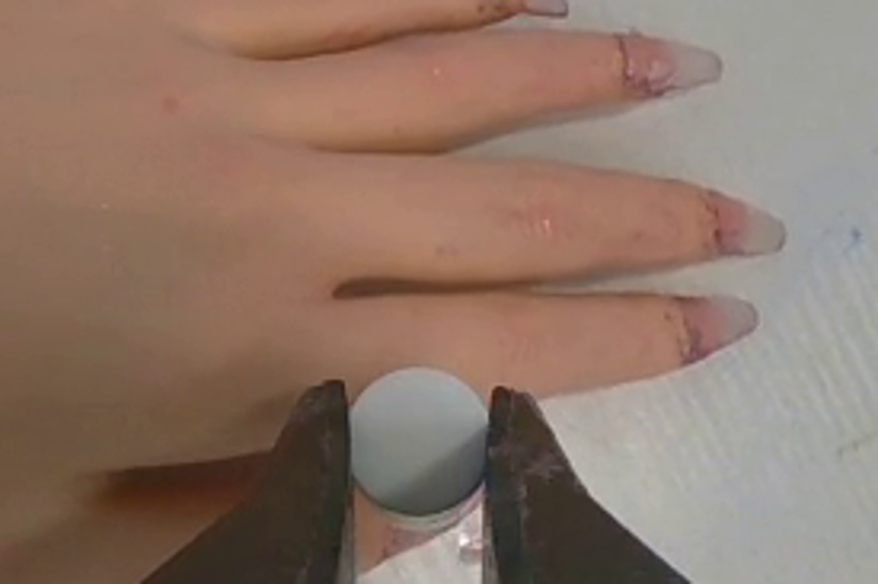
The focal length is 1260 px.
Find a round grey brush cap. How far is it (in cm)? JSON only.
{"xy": [423, 432], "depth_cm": 12.9}
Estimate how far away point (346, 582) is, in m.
0.095
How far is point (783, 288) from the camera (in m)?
0.217
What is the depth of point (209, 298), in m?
0.156
